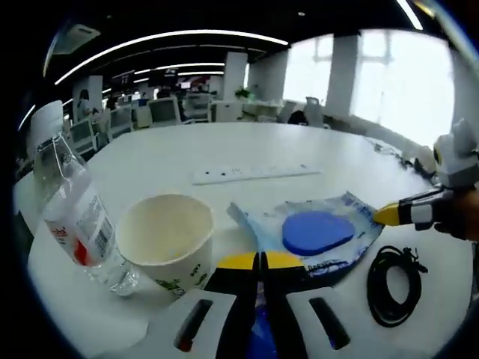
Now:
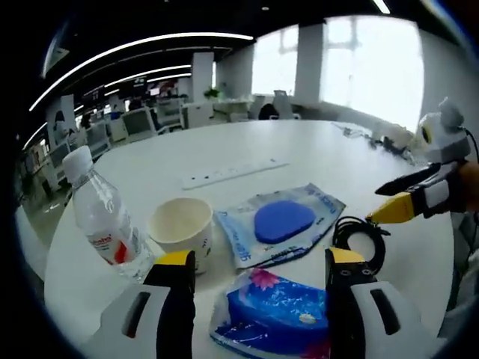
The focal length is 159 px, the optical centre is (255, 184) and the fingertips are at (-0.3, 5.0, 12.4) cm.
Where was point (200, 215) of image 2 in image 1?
[198, 223]
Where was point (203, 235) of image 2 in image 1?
[197, 258]
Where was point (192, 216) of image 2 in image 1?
[186, 223]
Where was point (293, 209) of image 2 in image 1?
[329, 220]
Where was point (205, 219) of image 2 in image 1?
[205, 231]
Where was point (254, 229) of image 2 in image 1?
[281, 238]
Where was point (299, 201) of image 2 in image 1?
[336, 213]
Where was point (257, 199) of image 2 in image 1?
[286, 206]
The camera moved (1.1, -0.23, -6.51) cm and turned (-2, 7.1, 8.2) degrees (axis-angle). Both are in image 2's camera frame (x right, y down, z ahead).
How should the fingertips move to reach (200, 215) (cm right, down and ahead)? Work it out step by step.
Match in image 1: (198, 223)
Lens distortion: small
Corrected for the turn = (198, 223) rotated by (2, -7.1, -8.2) degrees = (182, 229)
Disparity in x = 182 - 200 = -18 px
Pixels from centre = 182 - 255 = -73 px
Depth = (focal length * move right - pixels from centre * move ahead) / disparity = (159 * 1.1 - (-73) * (-6.51)) / (-18) = (174.9 - 475.23) / (-18) = -300.33 / (-18) = 16.7 cm
Right of the camera: about -6.2 cm
Down from the camera: about 3.5 cm
Offset = (right, down, depth) - fingertips = (-6.2, 3.5, 16.7) - (-0.3, 5.0, 12.4) = (-5.9, -1.5, 4.3) cm
Between the fingers? no
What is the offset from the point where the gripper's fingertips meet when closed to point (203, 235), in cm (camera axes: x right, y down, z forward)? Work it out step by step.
Match in image 1: (197, 258)
Lens distortion: too large to triangulate
Depth: about 14.6 cm
Right of the camera: about -5.2 cm
Down from the camera: about 5.1 cm
Offset = (right, down, depth) - fingertips = (-5.2, 5.1, 14.6) - (-0.3, 5.0, 12.4) = (-4.9, 0.1, 2.2) cm
Between the fingers? no
